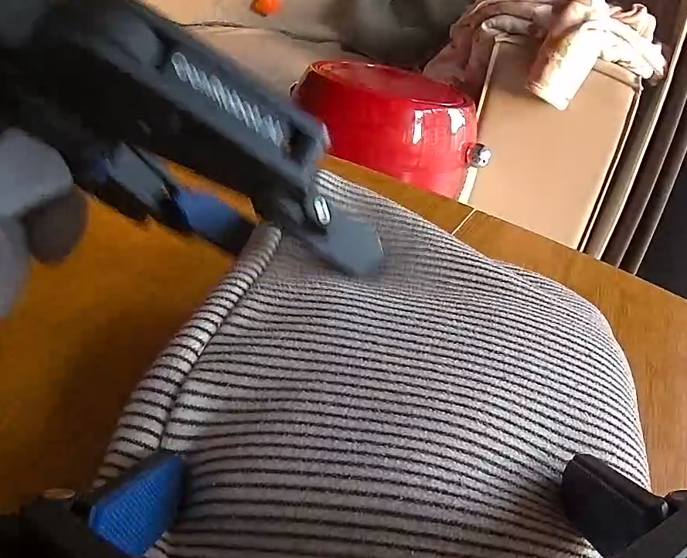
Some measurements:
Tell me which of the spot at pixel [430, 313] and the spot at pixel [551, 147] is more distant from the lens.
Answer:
the spot at pixel [551, 147]
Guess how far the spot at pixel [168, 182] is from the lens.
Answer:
9.2 inches
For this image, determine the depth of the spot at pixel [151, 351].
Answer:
9.6 inches
